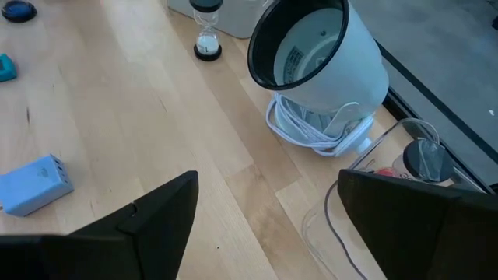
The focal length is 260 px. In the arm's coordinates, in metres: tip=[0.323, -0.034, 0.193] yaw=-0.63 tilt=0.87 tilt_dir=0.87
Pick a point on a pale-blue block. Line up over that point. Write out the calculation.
Pale-blue block: pixel (36, 183)
Going straight down, the gripper lands at: (241, 244)
Gap right in the picture ≈ -0.225 m
Gap up in the picture ≈ 0.054 m
Picture right, in the arm's axes = (cos(yaw), sin(yaw)) = (cos(-0.63), sin(-0.63)) = (0.808, -0.589)
Picture up, in the arm's axes = (-sin(yaw), cos(yaw)) = (0.589, 0.808)
Move = gap right × picture right + gap up × picture up = -0.225 × (0.808, -0.589) + 0.054 × (0.589, 0.808) = (-0.150, 0.176) m
New position = tip + move = (0.323, -0.034) + (-0.150, 0.176) = (0.173, 0.142) m
Length of the move = √((-0.150)² + 0.176²) = 0.231 m
Lined up before moving (within 0.02 m)? 0.231 ≥ 0.02, so no
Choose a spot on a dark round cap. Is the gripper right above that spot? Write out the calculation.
Dark round cap: pixel (428, 162)
Going straight down, the gripper lands at: (241, 244)
Gap right in the picture ≈ 0.177 m
Gap up in the picture ≈ 0.066 m
Picture right, in the arm's axes = (cos(yaw), sin(yaw)) = (cos(-0.63), sin(-0.63)) = (0.808, -0.589)
Picture up, in the arm's axes = (-sin(yaw), cos(yaw)) = (0.589, 0.808)
Move = gap right × picture right + gap up × picture up = 0.177 × (0.808, -0.589) + 0.066 × (0.589, 0.808) = (0.182, -0.051) m
New position = tip + move = (0.323, -0.034) + (0.182, -0.051) = (0.505, -0.085) m
Length of the move = √(0.182² + (-0.051)²) = 0.189 m
Lined up (within 0.02 m)? 0.189 ≥ 0.02, so no
